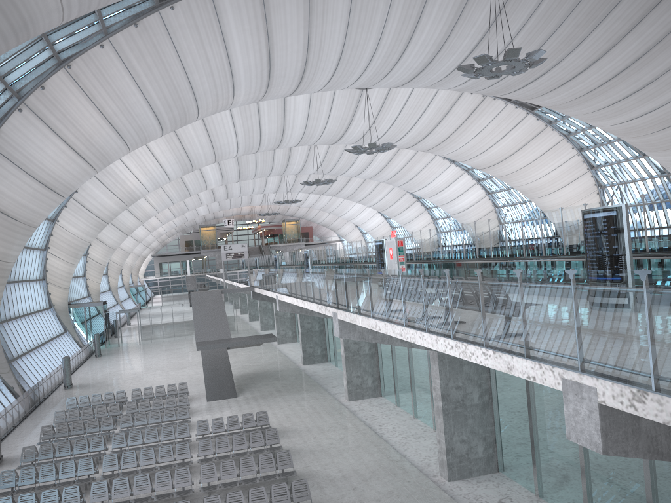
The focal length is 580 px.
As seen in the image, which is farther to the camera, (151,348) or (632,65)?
(151,348)

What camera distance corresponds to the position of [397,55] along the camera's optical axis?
1269 inches

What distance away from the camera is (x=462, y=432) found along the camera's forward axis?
53.0 feet

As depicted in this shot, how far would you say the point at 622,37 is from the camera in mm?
32457

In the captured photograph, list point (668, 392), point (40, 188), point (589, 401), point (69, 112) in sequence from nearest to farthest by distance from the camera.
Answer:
point (668, 392), point (589, 401), point (69, 112), point (40, 188)

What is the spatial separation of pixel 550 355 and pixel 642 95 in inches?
1423

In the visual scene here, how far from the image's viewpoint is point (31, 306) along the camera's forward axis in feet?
131

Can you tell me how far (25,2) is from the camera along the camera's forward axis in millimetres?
13127

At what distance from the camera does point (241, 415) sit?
24500 millimetres

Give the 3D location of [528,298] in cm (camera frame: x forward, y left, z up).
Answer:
(672, -223, -55)

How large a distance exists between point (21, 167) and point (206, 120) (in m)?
19.1

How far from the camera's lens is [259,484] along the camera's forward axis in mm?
16708

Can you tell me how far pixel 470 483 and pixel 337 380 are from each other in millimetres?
14777

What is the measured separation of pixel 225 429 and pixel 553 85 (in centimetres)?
2918

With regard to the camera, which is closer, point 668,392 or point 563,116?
point 668,392

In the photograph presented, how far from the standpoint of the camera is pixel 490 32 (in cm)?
3143

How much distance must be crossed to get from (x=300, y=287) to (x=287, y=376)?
43.8 ft

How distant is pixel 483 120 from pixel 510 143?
13.6 ft

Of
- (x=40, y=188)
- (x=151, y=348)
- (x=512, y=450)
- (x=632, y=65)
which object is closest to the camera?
(x=512, y=450)

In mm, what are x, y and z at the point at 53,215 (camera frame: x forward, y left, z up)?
(42102, 20438, 2635)

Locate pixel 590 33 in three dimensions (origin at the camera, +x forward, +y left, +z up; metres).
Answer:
(32.00, -14.02, 12.00)

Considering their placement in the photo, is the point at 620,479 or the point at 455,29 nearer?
the point at 620,479

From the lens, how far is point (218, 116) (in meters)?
43.9
